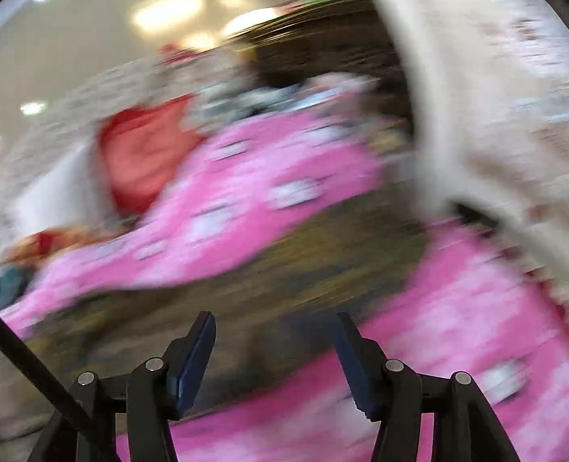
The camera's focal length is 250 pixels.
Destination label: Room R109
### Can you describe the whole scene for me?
A bright pink cover with pale and dark printed shapes stretches across the view, and a dark brownish cloth lies over part of it. Behind it on the left are a reddish-orange cushion-like item and a white one, with a dark piece of furniture and a pale patterned fabric farther to the right. Two black gripper fingers reach in from the bottom edge.

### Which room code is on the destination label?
R109

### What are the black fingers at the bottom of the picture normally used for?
They are used for gripping and picking up objects.

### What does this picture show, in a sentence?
It shows a blurry, low view across a bright pink patterned cover with a dark cloth lying on it, with black gripper fingers in the foreground.

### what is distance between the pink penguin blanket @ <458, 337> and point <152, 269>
Around 356 millimetres.

